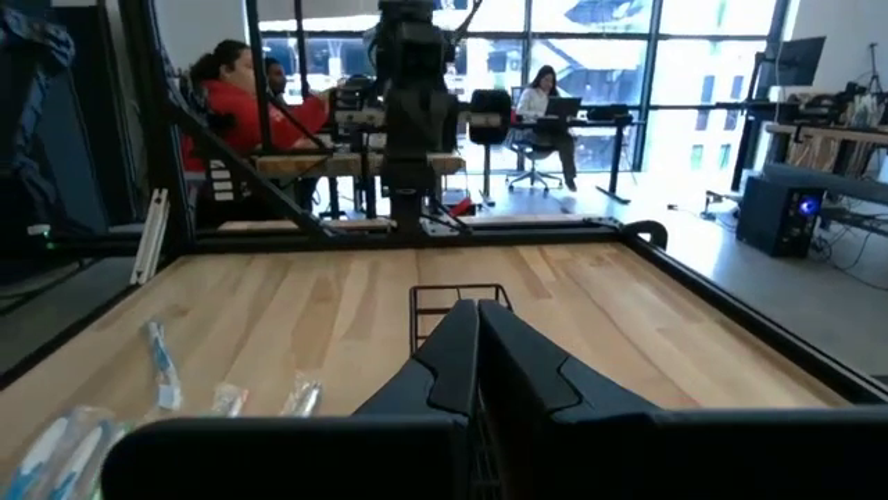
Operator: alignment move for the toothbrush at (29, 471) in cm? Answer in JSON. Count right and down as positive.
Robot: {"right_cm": -29.3, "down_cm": 19.7}
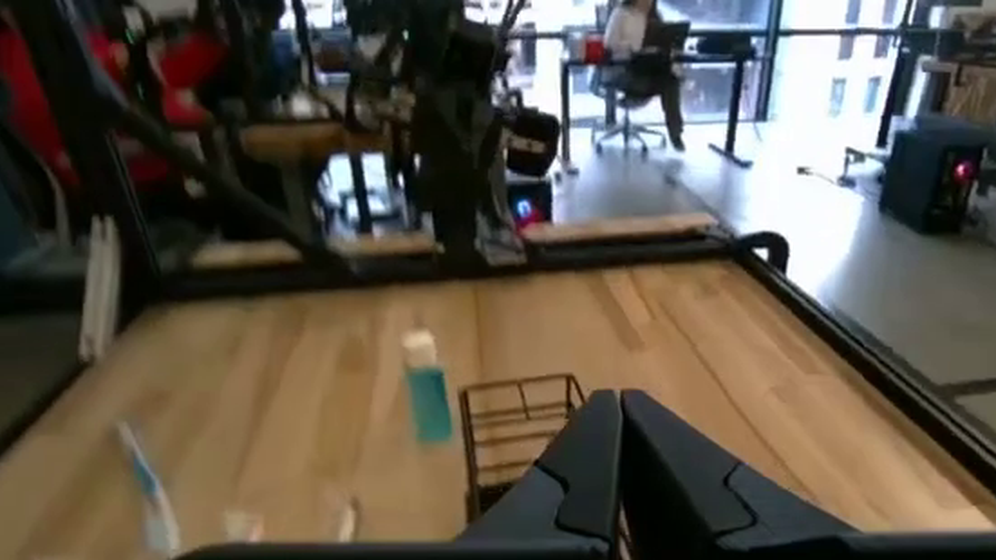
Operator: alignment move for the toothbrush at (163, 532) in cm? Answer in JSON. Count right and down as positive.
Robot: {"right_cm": -28.1, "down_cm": 21.2}
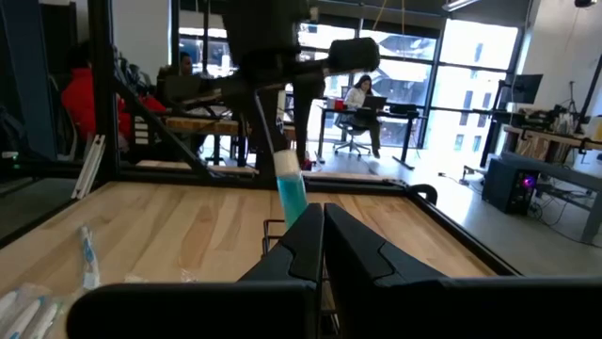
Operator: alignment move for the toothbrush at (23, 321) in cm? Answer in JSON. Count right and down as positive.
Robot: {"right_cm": -28.8, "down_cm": 19.8}
